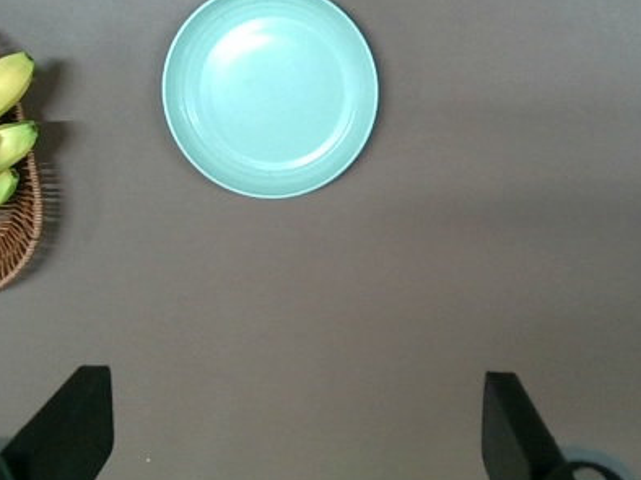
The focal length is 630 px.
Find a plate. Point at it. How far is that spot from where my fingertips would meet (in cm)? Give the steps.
Where the fingertips would meet: at (299, 408), depth: about 16.4 cm
Plate: at (270, 72), depth: about 59.7 cm
Ahead = object depth - fingertip depth = 59.7 - 16.4 = 43.3 cm
Right of the fingertips: about -5.4 cm
Down from the fingertips: about -15.4 cm
Straight-line distance = sqrt(ahead^2 + right^2 + down^2) = sqrt(43.3^2 + (-5.4)^2 + (-15.4)^2) = 46.3 cm
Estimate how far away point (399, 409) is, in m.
0.678
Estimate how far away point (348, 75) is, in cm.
59.5
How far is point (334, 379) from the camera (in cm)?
67.0
